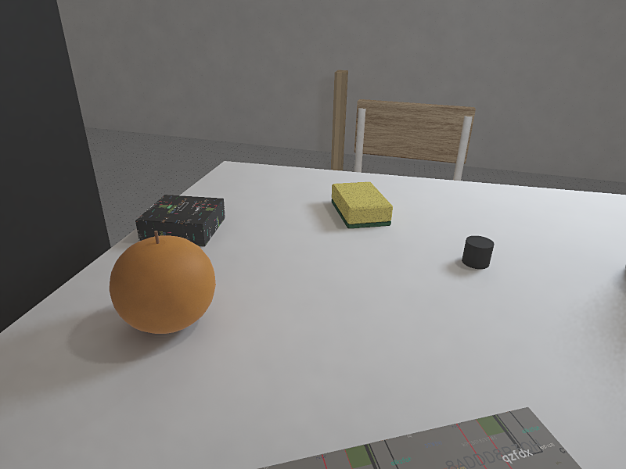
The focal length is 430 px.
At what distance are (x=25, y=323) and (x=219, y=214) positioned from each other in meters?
0.233

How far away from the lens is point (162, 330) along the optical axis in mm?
333

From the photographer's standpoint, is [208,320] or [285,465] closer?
[285,465]

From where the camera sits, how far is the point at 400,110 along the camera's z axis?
1587mm

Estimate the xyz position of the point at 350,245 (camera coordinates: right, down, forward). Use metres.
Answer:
(0.044, 0.012, 0.501)

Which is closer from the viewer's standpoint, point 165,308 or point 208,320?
point 165,308

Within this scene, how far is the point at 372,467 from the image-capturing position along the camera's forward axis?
19.3 cm

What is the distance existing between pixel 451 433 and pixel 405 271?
0.250 metres

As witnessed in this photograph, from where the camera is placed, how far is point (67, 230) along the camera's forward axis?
801mm

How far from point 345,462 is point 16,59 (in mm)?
753

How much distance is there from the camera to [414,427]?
0.281 m

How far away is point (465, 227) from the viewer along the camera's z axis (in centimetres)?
54.8

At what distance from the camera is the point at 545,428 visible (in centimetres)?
21.3

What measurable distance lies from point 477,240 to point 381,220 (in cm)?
12.2

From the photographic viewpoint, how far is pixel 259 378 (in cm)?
31.6

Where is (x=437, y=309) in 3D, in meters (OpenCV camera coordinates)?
(0.113, 0.069, 0.394)

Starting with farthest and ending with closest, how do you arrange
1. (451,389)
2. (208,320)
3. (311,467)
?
(208,320) → (451,389) → (311,467)

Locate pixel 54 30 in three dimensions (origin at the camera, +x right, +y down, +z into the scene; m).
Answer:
(-0.430, -0.339, 0.721)

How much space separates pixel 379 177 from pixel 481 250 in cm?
29.5

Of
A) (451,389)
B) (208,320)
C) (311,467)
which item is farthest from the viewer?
(208,320)

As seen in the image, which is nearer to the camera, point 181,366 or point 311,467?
point 311,467

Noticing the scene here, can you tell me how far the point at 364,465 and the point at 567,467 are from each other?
91 mm

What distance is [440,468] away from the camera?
0.633 feet
